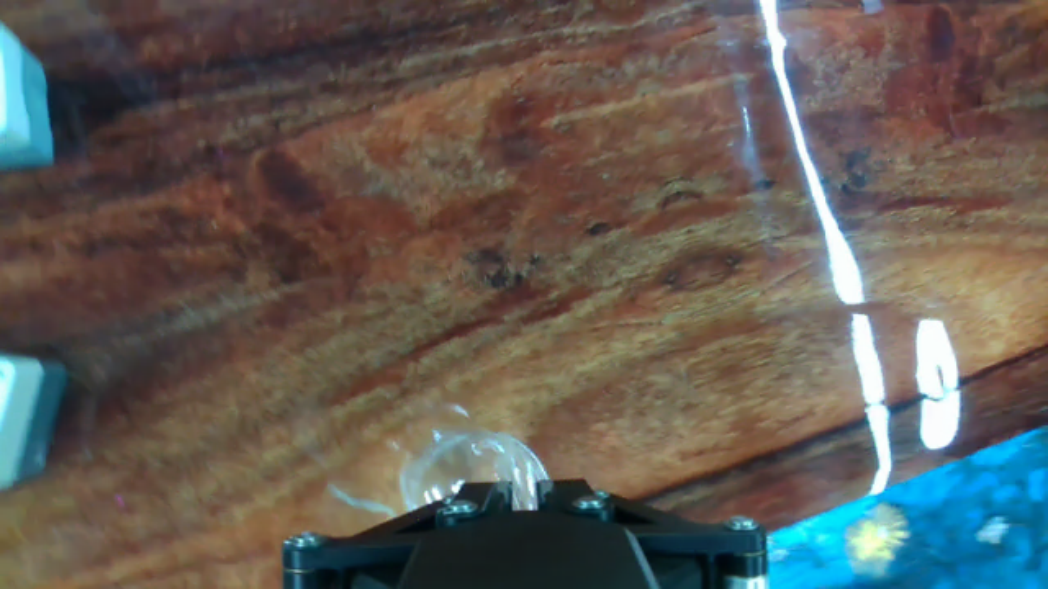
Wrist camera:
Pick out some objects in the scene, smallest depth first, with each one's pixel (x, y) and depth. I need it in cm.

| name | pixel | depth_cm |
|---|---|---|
| white plastic block | [31, 390] | 43.2 |
| white plastic block | [27, 139] | 45.3 |

